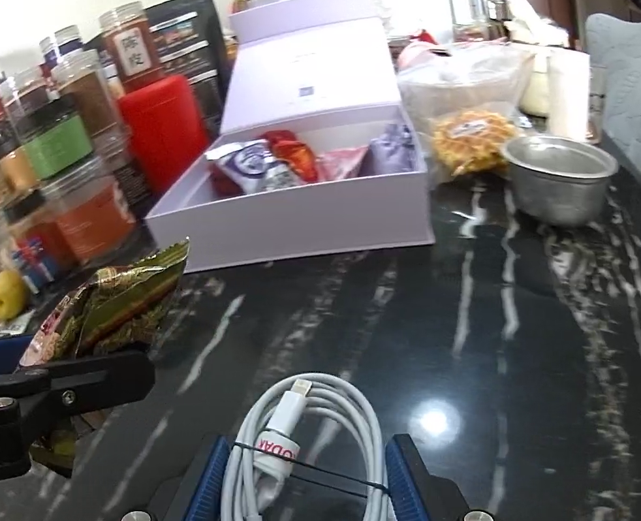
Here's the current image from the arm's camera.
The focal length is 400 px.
Report the depth value at the yellow fruit at pixel (6, 295). Answer in centimetres. Tell me briefly. 33.7 cm.
what is distance of the point at pixel (113, 308) to the camera
Answer in centimetres. Tell me briefly. Close to 13.3 cm.
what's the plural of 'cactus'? cacti or cactuses
Guess how far the worktop at pixel (544, 386) is from the lens. Answer in centimetres. Tell me briefly. The camera is 17.5 cm from the worktop at pixel (544, 386).
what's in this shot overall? A gripper hovers over a dark marbled counter holding a coiled cable, an open box of small packets, spice jars, a bag of snacks and a metal bowl.
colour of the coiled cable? white
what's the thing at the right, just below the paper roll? It's a silver metal bowl.
